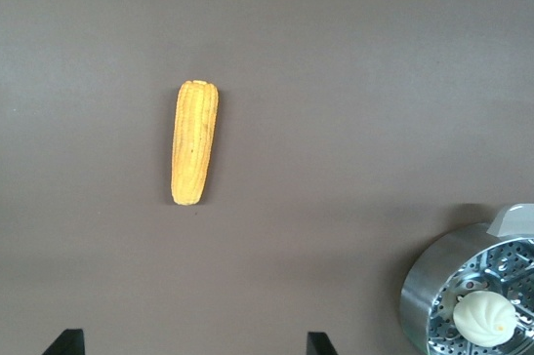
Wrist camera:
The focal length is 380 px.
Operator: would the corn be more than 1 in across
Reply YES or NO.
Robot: YES
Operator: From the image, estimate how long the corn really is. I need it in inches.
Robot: 6.1
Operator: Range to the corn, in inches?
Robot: 17.9
